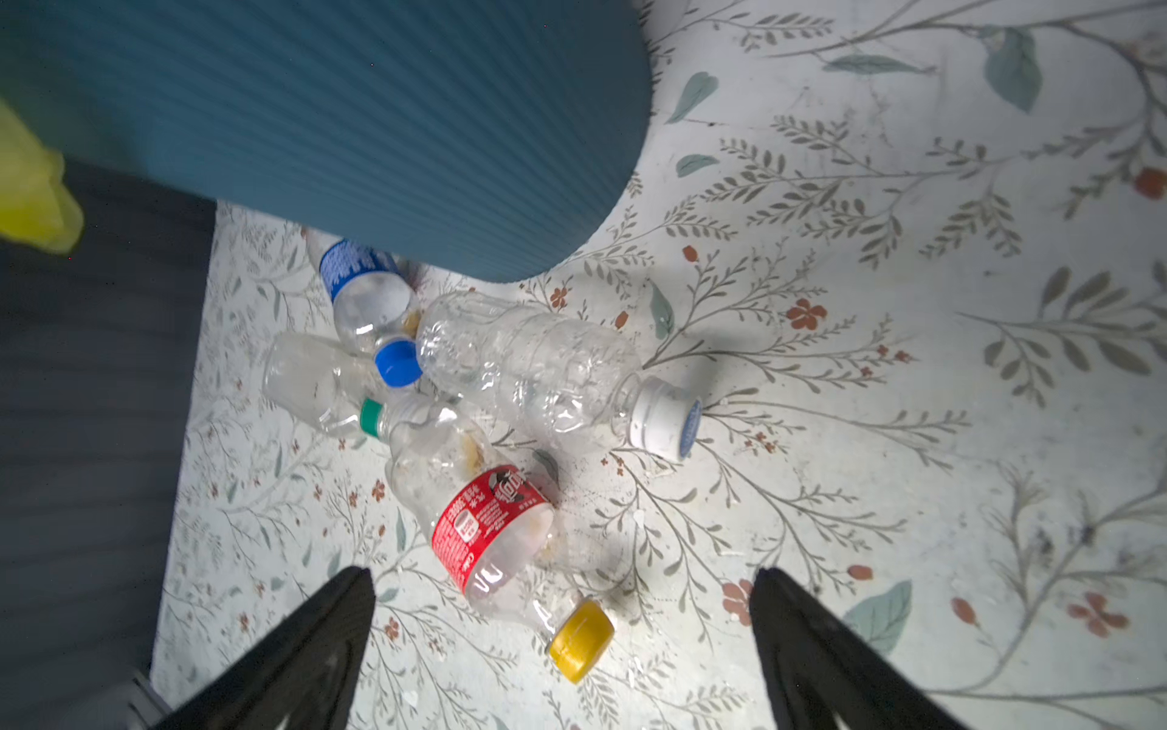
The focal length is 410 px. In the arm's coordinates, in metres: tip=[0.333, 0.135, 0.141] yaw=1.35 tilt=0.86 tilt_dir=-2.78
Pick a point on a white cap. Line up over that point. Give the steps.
White cap: pixel (666, 412)
Going straight down, the gripper lands at: (699, 516)
Offset right in the picture ≈ 0.001 m
Offset up in the picture ≈ 0.044 m
Picture right, in the arm's axes = (cos(yaw), sin(yaw)) = (cos(1.35), sin(1.35)) = (0.219, 0.976)
Picture up, in the arm's axes = (-sin(yaw), cos(yaw)) = (-0.976, 0.219)
Move = offset right * picture right + offset up * picture up = 0.001 * (0.219, 0.976) + 0.044 * (-0.976, 0.219) = (-0.043, 0.011) m
Target = tip + move = (0.333, 0.135) + (-0.043, 0.011) = (0.290, 0.146) m
Distance to move = sqrt((-0.043)^2 + 0.011^2) = 0.044 m
Lined up before the move (within 0.02 m)? 0.044 >= 0.02, so no
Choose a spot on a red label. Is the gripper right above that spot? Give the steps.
Red label: pixel (500, 495)
Going straight down, the gripper lands at: (699, 516)
Offset right in the picture ≈ -0.089 m
Offset up in the picture ≈ 0.009 m
Picture right, in the arm's axes = (cos(yaw), sin(yaw)) = (cos(1.35), sin(1.35)) = (0.219, 0.976)
Picture up, in the arm's axes = (-sin(yaw), cos(yaw)) = (-0.976, 0.219)
Move = offset right * picture right + offset up * picture up = -0.089 * (0.219, 0.976) + 0.009 * (-0.976, 0.219) = (-0.028, -0.085) m
Target = tip + move = (0.333, 0.135) + (-0.028, -0.085) = (0.305, 0.050) m
Distance to move = sqrt((-0.028)^2 + (-0.085)^2) = 0.089 m
Lined up (within 0.02 m)? 0.089 >= 0.02, so no
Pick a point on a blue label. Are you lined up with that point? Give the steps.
Blue label: pixel (350, 260)
Going straight down, the gripper lands at: (699, 516)
Offset right in the picture ≈ -0.230 m
Offset up in the picture ≈ 0.163 m
Picture right, in the arm's axes = (cos(yaw), sin(yaw)) = (cos(1.35), sin(1.35)) = (0.219, 0.976)
Picture up, in the arm's axes = (-sin(yaw), cos(yaw)) = (-0.976, 0.219)
Move = offset right * picture right + offset up * picture up = -0.230 * (0.219, 0.976) + 0.163 * (-0.976, 0.219) = (-0.209, -0.189) m
Target = tip + move = (0.333, 0.135) + (-0.209, -0.189) = (0.124, -0.054) m
Distance to move = sqrt((-0.209)^2 + (-0.189)^2) = 0.282 m
Lined up (within 0.02 m)? 0.282 >= 0.02, so no
